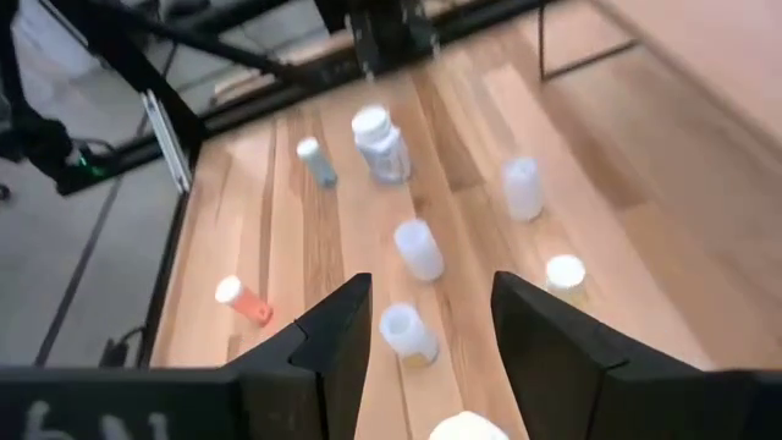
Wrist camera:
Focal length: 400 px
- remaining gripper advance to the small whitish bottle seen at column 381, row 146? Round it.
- approximately 13 in
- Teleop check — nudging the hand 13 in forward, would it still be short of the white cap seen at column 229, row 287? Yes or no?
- no
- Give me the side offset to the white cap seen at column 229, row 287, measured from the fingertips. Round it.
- left: 7 in
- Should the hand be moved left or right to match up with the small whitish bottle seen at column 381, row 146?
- left
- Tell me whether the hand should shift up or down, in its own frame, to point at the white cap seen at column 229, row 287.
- down
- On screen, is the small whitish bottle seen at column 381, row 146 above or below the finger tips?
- above
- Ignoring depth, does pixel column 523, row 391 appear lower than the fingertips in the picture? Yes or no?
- yes
